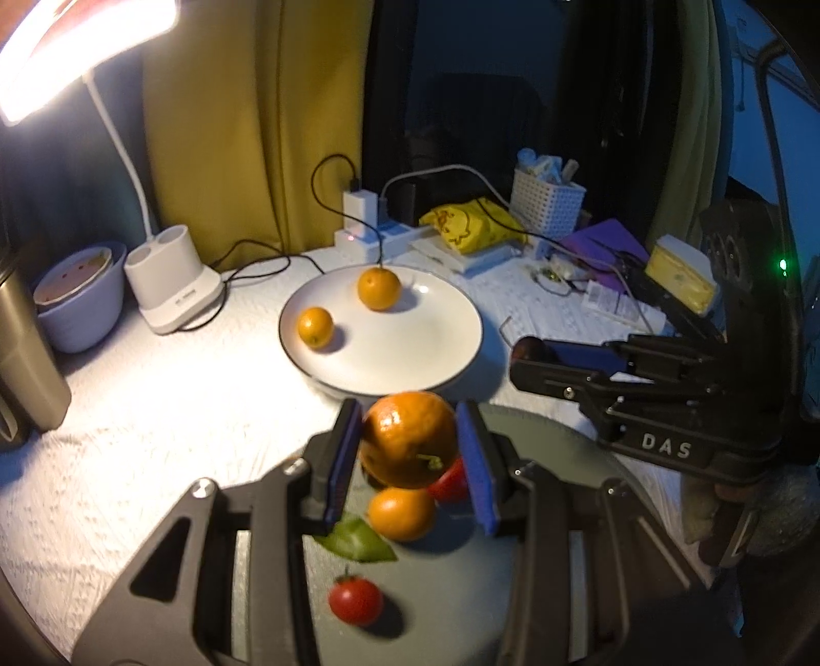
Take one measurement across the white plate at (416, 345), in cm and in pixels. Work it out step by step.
True size ≈ 17.4 cm
Opposite edges: (279, 331), (482, 331)
Size in pixels = 482 - 279 = 203 px
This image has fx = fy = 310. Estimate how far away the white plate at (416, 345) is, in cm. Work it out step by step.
Distance from the camera = focal length × true size / size in pixels = 310 × 17.4 / 203 = 26.6 cm
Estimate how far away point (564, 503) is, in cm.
6.1
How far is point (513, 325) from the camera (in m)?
0.323
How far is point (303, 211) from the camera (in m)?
0.376
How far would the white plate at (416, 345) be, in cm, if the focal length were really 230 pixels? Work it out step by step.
Distance from the camera = focal length × true size / size in pixels = 230 × 17.4 / 203 = 19.7 cm
